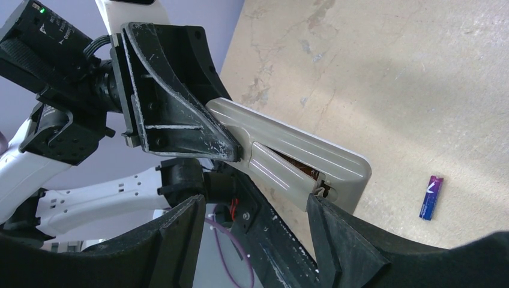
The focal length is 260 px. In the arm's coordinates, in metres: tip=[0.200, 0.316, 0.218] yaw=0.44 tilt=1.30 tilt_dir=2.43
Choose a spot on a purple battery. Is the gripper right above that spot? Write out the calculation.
Purple battery: at (435, 181)
Going straight down, the gripper lands at: (301, 196)
Gap right in the picture ≈ 0.017 m
Gap up in the picture ≈ 0.018 m
Picture right, in the arm's axes = (cos(yaw), sin(yaw)) = (cos(0.44), sin(0.44)) = (0.905, 0.426)
Picture up, in the arm's axes = (-sin(yaw), cos(yaw)) = (-0.426, 0.905)
Move = gap right × picture right + gap up × picture up = 0.017 × (0.905, 0.426) + 0.018 × (-0.426, 0.905) = (0.008, 0.024) m
Goal = tip + move = (0.200, 0.316) + (0.008, 0.024) = (0.208, 0.340) m
Distance to move = √(0.008² + 0.024²) = 0.025 m
Lined up (within 0.02 m)? 0.025 ≥ 0.02, so no
